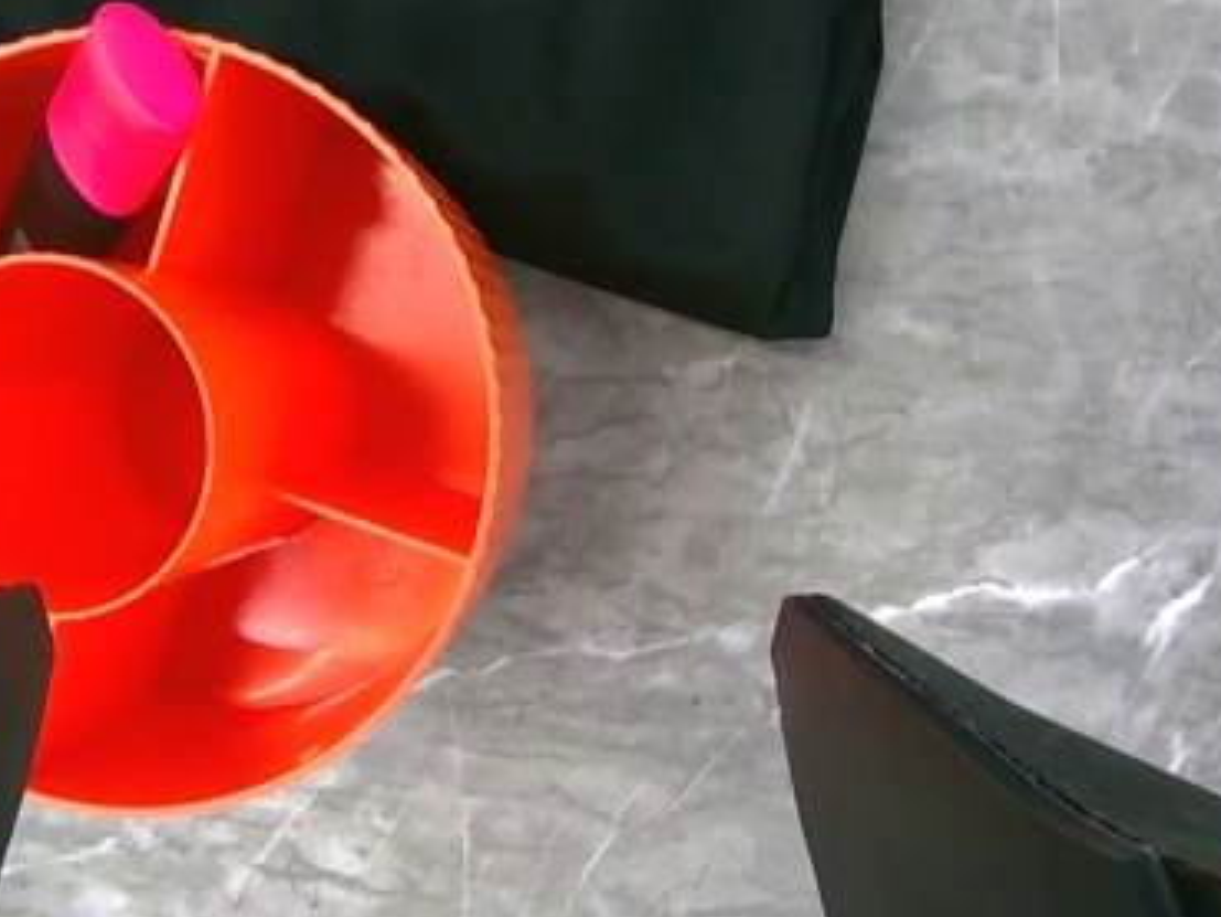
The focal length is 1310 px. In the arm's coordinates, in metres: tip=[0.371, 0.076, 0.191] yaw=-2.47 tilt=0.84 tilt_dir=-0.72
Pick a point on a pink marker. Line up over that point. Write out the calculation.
Pink marker: pixel (110, 117)
Going straight down, the gripper lands at: (572, 497)
Gap right in the picture ≈ -0.068 m
Gap up in the picture ≈ 0.074 m
Picture right, in the arm's axes = (cos(yaw), sin(yaw)) = (cos(-2.47), sin(-2.47)) = (-0.783, -0.622)
Picture up, in the arm's axes = (-sin(yaw), cos(yaw)) = (0.622, -0.783)
Move = gap right × picture right + gap up × picture up = -0.068 × (-0.783, -0.622) + 0.074 × (0.622, -0.783) = (0.099, -0.016) m
Goal = tip + move = (0.371, 0.076) + (0.099, -0.016) = (0.470, 0.060) m
Distance to move = √(0.099² + (-0.016)²) = 0.100 m
Lined up already (within 0.02 m)? 0.100 ≥ 0.02, so no
